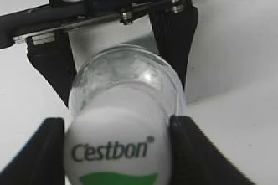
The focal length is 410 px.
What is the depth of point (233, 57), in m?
0.30
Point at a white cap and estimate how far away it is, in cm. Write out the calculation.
Location: (118, 165)
Endpoints: (65, 153), (170, 146)
Size in the image = √((170 − 65)² + (153 − 146)²) = 105 px
Physical size ≈ 2.8 cm
Distance = focal length × physical size / size in the image = 410 × 2.8 / 105 = 10.9 cm
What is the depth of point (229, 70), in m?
0.30
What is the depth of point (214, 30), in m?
0.30
